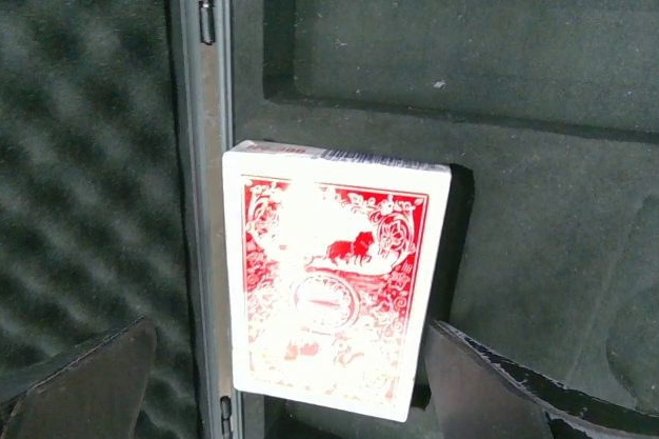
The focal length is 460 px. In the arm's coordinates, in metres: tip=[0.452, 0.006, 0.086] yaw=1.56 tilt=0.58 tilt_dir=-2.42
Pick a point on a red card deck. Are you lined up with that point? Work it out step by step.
Red card deck: pixel (334, 215)
Going straight down, the gripper lands at: (298, 317)
Offset right in the image ≈ 0.012 m
Offset up in the image ≈ 0.039 m
Image right, in the arm's axes = (cos(yaw), sin(yaw)) = (cos(1.56), sin(1.56)) = (0.011, 1.000)
Image up, in the arm's axes = (-sin(yaw), cos(yaw)) = (-1.000, 0.011)
Move = offset right × image right + offset up × image up = 0.012 × (0.011, 1.000) + 0.039 × (-1.000, 0.011) = (-0.039, 0.012) m
Goal = tip + move = (0.452, 0.006) + (-0.039, 0.012) = (0.413, 0.018) m
Length of the move = √((-0.039)² + 0.012²) = 0.041 m
Lined up (within 0.02 m)? 0.041 ≥ 0.02, so no
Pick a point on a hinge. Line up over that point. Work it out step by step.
Hinge: pixel (211, 32)
Going straight down, the gripper lands at: (298, 317)
Offset right in the image ≈ -0.033 m
Offset up in the image ≈ 0.089 m
Image right, in the arm's axes = (cos(yaw), sin(yaw)) = (cos(1.56), sin(1.56)) = (0.011, 1.000)
Image up, in the arm's axes = (-sin(yaw), cos(yaw)) = (-1.000, 0.011)
Move = offset right × image right + offset up × image up = -0.033 × (0.011, 1.000) + 0.089 × (-1.000, 0.011) = (-0.089, -0.032) m
Goal = tip + move = (0.452, 0.006) + (-0.089, -0.032) = (0.363, -0.026) m
Length of the move = √((-0.089)² + (-0.032)²) = 0.095 m
Lined up to begin with (within 0.02 m)? 0.095 ≥ 0.02, so no
